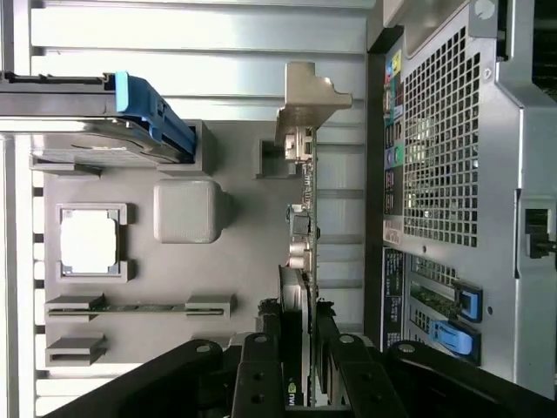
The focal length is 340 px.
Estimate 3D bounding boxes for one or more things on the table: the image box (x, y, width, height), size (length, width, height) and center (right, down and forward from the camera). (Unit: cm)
- gray component tray: [45, 335, 60, 32], [4.0, 1.8, 3.1], [-16.6, 11.5, 28.3] cm
- gray component tray: [45, 294, 59, 30], [3.8, 1.8, 3.2], [-16.5, 8.0, 28.1] cm
- gray component tray: [56, 203, 77, 81], [6.6, 6.2, 2.0], [-15.1, 2.8, 28.7] cm

